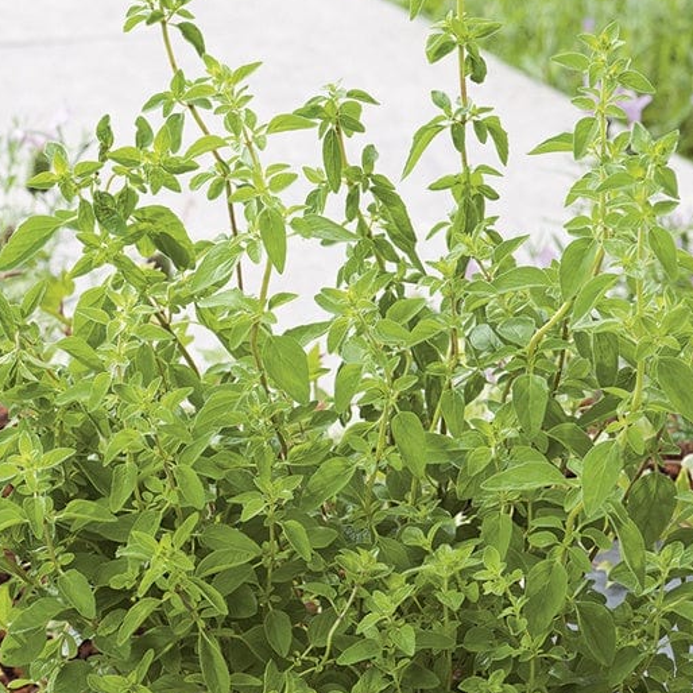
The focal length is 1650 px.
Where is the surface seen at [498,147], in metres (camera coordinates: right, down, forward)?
(0.16, -0.21, 1.72)

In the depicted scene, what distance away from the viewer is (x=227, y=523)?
1715 mm

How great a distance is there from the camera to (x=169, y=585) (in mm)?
1552

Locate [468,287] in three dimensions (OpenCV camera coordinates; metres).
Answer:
(0.12, -0.06, 1.63)

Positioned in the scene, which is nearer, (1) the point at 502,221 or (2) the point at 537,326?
(2) the point at 537,326

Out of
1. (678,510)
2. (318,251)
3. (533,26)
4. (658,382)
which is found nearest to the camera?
(658,382)

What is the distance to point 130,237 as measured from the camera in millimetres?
1647

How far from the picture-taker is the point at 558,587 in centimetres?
156

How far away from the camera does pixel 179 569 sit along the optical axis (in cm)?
155

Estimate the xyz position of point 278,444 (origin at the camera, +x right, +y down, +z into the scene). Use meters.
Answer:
(-0.07, 0.10, 1.73)

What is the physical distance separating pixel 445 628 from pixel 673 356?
0.37 m

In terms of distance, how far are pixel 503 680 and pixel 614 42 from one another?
2.11ft

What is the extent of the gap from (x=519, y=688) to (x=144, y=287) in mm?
551

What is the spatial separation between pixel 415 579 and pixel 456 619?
0.21 ft

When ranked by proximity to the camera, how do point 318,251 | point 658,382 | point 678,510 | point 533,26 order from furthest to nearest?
point 533,26, point 318,251, point 678,510, point 658,382

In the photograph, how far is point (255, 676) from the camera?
175 centimetres

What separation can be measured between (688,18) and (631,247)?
447 centimetres

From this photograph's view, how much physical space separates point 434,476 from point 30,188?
20.7 inches

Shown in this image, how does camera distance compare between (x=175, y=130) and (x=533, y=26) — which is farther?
(x=533, y=26)

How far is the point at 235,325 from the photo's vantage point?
1603 millimetres

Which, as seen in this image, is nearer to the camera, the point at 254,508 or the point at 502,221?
the point at 254,508

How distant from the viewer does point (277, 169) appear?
163 cm

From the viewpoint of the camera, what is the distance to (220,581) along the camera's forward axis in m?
1.63
